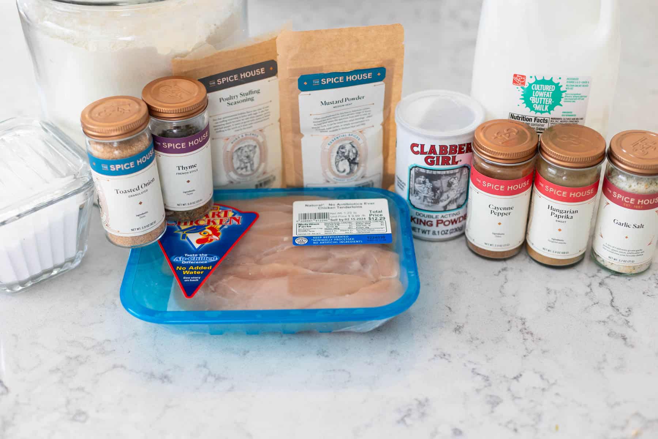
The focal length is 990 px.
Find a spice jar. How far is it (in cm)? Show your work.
Pixel: (124, 170)
Edge pixels: (110, 97), (139, 246)
Apparent size = √((139 - 110)² + (246 - 97)²) = 152 px
Actual size ≈ 10.4 cm
Distance from the camera = focal length · actual size / apparent size = 990 · 10.4 / 152 = 67.7 cm
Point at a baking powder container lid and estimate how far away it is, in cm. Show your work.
Pixel: (439, 114)
Edge pixels: (395, 112), (483, 114)
Apparent size = √((483 - 395)² + (114 - 112)²) = 88 px
Actual size ≈ 6.8 cm
Distance from the camera = focal length · actual size / apparent size = 990 · 6.8 / 88 = 76.5 cm
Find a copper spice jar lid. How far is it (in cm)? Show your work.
Pixel: (114, 117)
Edge pixels: (81, 123), (148, 112)
Apparent size = √((148 - 81)² + (123 - 112)²) = 68 px
Actual size ≈ 4.6 cm
Distance from the camera = focal length · actual size / apparent size = 990 · 4.6 / 68 = 67.0 cm
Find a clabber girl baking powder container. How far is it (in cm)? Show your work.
Pixel: (436, 160)
Edge pixels: (434, 240), (437, 90)
Apparent size = √((437 - 434)² + (240 - 90)²) = 150 px
Actual size ≈ 11.3 cm
Distance from the camera = focal length · actual size / apparent size = 990 · 11.3 / 150 = 74.6 cm
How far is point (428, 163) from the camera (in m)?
0.73
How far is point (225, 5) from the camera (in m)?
0.73
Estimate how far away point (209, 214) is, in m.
0.75
